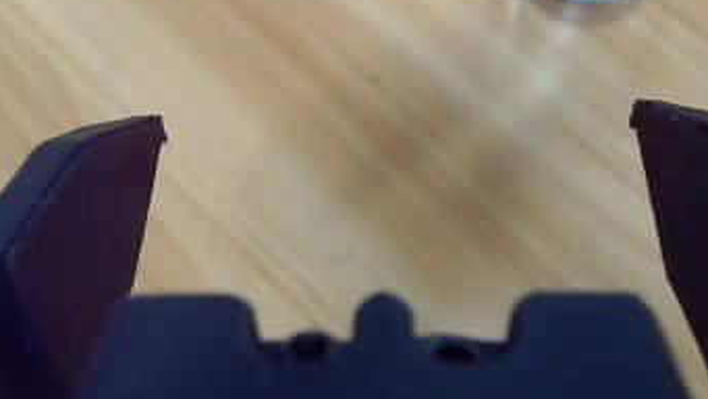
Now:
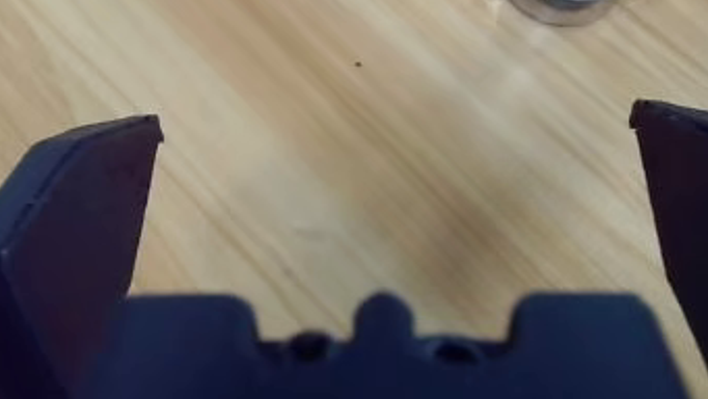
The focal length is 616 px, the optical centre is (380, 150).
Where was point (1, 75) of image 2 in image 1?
[26, 115]
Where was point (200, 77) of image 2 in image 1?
[217, 105]
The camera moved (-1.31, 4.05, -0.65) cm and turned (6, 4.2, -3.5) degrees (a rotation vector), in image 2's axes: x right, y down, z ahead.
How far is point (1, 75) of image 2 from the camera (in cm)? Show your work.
Same point in image 1: (26, 115)
Lens distortion: small
Without the rotation = (26, 115) rotated by (-6, -4.2, 3.5) degrees = (-35, 155)
Parallax in y = 155 - 75 = 80 px
Pixels from centre = 155 - 150 = 5 px
Depth = (focal length * move down - pixels from centre * move ahead) / parallax = (616 * 4.05 - 5 * (-0.65)) / 80 = (2494.8 - (-3.25)) / 80 = 2498.05 / 80 = 31.2 cm
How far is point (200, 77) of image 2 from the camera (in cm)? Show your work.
Same point in image 1: (217, 105)
Lens distortion: small
Without the rotation = (217, 105) rotated by (-6, -4.2, 3.5) degrees = (169, 158)
Parallax in y = 158 - 77 = 81 px
Pixels from centre = 158 - 150 = 8 px
Depth = (focal length * move down - pixels from centre * move ahead) / parallax = (616 * 4.05 - 8 * (-0.65)) / 81 = (2494.8 - (-5.2)) / 81 = 2500 / 81 = 30.9 cm
